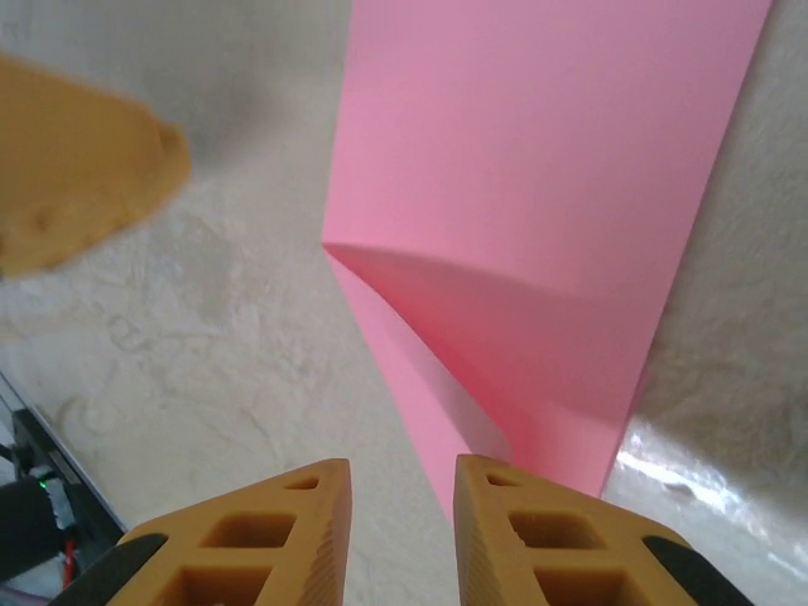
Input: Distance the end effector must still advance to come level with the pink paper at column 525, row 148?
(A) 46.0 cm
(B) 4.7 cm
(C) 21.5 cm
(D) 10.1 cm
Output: (B)
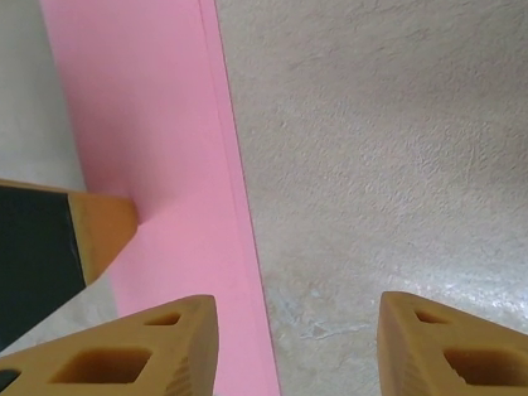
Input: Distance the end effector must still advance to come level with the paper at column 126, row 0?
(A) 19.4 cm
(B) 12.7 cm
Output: (B)
